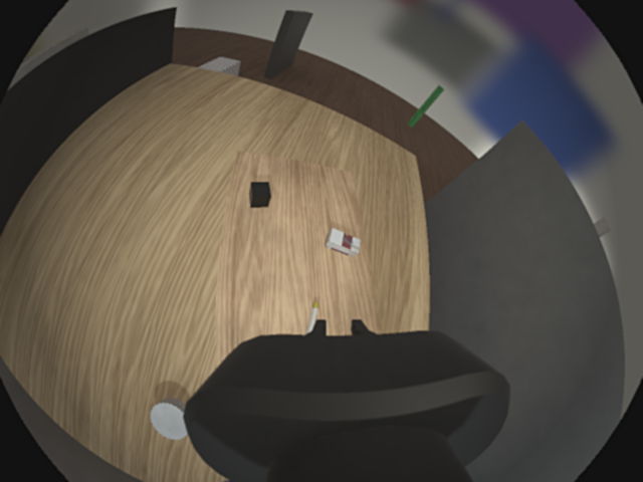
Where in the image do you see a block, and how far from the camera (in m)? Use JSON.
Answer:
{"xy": [259, 194], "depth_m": 0.372}

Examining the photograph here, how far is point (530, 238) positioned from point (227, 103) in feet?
3.119

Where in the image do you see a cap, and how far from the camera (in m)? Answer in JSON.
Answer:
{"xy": [169, 418], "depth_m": 0.169}

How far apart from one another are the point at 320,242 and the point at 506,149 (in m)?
0.772

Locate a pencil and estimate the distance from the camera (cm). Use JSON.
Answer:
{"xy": [312, 316], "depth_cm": 33.9}

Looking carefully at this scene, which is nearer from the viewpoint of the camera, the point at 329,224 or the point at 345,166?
the point at 329,224

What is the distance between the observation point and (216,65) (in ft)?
3.481

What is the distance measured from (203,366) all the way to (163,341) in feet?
0.235

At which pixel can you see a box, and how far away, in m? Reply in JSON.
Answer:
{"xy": [343, 242], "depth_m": 0.407}

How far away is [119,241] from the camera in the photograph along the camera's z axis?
0.263 meters

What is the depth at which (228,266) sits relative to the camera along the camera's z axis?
33.2 centimetres

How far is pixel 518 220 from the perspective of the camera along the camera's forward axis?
1.506ft

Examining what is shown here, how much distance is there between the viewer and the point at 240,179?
0.412 m

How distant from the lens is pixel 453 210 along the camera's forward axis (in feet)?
2.527

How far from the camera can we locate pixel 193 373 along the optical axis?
0.781 feet

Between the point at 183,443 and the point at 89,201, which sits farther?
the point at 89,201

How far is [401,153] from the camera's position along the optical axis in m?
0.721

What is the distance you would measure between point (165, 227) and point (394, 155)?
2.320ft

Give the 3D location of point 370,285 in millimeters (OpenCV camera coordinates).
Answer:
(97, 89, 419)

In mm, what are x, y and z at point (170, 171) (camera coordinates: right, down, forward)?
(-312, -144, 356)

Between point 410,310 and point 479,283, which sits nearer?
point 410,310
